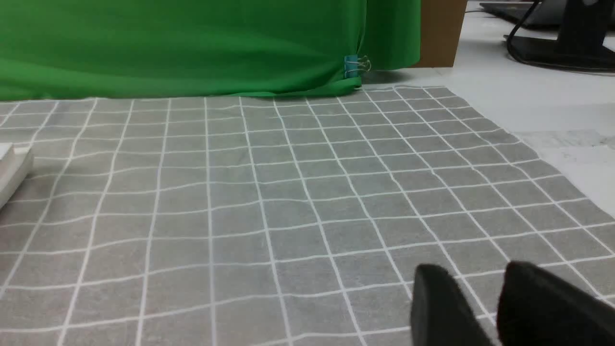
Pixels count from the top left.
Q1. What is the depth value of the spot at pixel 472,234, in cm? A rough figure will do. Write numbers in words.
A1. Thirty-six centimetres.

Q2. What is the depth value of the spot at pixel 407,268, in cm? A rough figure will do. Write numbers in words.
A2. Thirty-two centimetres.

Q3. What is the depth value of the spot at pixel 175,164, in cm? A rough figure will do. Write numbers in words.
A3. Forty-four centimetres.

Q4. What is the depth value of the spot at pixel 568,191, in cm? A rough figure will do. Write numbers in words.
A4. Forty-two centimetres.

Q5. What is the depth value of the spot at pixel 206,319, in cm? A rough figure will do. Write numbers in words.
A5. Twenty-eight centimetres.

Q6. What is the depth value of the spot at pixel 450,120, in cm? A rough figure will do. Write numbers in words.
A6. Fifty-five centimetres.

